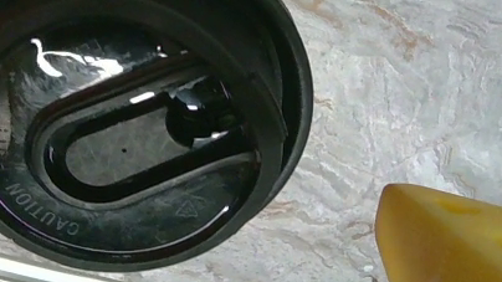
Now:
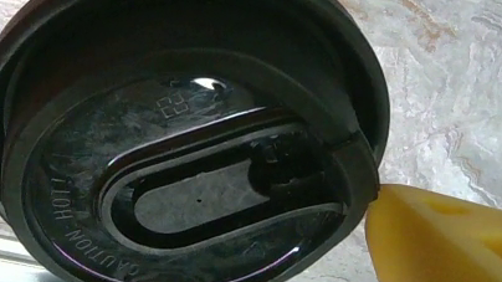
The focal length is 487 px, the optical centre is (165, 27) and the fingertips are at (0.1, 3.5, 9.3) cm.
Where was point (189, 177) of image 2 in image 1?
[112, 125]
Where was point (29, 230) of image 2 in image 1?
out of view
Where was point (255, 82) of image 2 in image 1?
[160, 27]
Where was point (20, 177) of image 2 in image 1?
out of view
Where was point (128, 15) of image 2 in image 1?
out of view
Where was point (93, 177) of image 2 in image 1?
[26, 126]
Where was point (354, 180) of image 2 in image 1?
[257, 122]
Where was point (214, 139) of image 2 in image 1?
[131, 85]
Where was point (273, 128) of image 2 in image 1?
[182, 73]
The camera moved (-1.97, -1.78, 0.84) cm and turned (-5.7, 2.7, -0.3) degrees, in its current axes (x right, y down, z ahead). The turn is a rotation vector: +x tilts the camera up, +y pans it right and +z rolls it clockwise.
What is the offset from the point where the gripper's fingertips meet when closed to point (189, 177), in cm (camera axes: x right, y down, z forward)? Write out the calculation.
In image 1: (112, 125)
Lens distortion: small
Without the rotation = (112, 125) rotated by (5.7, -2.7, 0.3) degrees = (89, 76)
Shift in y = 76 - 177 = -101 px
Pixels from centre = 76 - 27 = 49 px
Depth = (focal length * move down - pixels from centre * move ahead) / shift = (487 * (-1.78) - 49 * 0.84) / (-101) = (-866.86 - 41.16) / (-101) = -908.02 / (-101) = 9.0 cm
Right of the camera = (x - centre x) * depth / focal length = (189 - 165) * 9.0 / 487 = 0.4 cm
Down from the camera = (y - centre y) * depth / focal length = (177 - 27) * 9.0 / 487 = 2.8 cm
Offset = (right, down, depth) - fingertips = (0.4, 2.8, 9.0) - (0.1, 3.5, 9.3) = (0.3, -0.7, -0.3) cm
If I closed now, would that point be between the fingertips? yes
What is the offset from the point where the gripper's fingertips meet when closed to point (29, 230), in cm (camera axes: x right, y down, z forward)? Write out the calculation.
In image 1: out of view, so can't triangulate
Depth by eye ≈ 9.4 cm
Right of the camera = (x - centre x) * depth / focal length = (29 - 165) * 9.4 / 487 = -2.6 cm
Down from the camera = (y - centre y) * depth / focal length = (230 - 27) * 9.4 / 487 = 3.9 cm
Offset = (right, down, depth) - fingertips = (-2.6, 3.9, 9.4) - (0.1, 3.5, 9.3) = (-2.7, 0.4, 0.1) cm
If I closed now, would that point be between the fingertips? maybe
